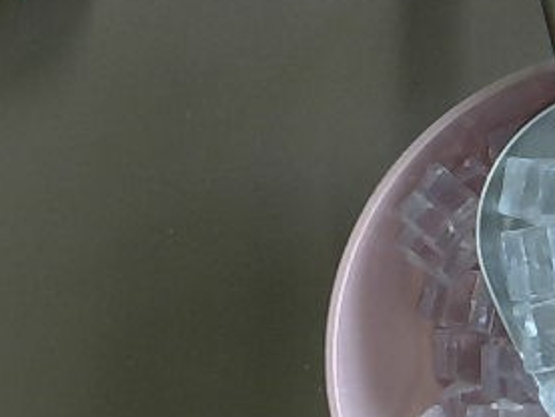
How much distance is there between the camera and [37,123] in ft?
1.359

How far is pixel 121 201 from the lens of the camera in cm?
40.7

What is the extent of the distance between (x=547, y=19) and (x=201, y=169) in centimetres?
17.5

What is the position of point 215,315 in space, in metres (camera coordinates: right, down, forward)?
(-0.027, 0.046, 0.398)

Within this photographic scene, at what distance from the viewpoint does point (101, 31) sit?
0.416 metres

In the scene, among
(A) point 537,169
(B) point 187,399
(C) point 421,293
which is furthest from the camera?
(B) point 187,399

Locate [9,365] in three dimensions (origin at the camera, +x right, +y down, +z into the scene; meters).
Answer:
(-0.116, 0.068, 0.404)

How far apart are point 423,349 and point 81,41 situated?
0.201 metres

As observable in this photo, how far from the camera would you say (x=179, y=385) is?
396 millimetres

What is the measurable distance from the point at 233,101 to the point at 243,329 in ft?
0.326

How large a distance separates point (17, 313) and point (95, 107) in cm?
9.6

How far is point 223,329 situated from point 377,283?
0.093m

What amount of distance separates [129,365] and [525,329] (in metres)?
0.178

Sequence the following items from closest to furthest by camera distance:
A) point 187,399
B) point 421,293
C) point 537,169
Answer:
point 537,169 → point 421,293 → point 187,399

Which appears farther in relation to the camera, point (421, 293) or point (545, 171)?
point (421, 293)

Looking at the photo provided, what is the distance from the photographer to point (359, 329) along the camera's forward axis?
318 millimetres

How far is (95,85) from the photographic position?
0.414 meters

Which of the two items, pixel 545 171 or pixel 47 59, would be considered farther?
pixel 47 59

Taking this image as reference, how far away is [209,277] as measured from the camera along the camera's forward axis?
0.400 metres

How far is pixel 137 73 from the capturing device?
0.413 meters

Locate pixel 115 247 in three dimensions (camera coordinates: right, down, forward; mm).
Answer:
(-70, 17, 405)

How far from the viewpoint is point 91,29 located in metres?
0.417

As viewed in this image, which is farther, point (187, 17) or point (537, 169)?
point (187, 17)
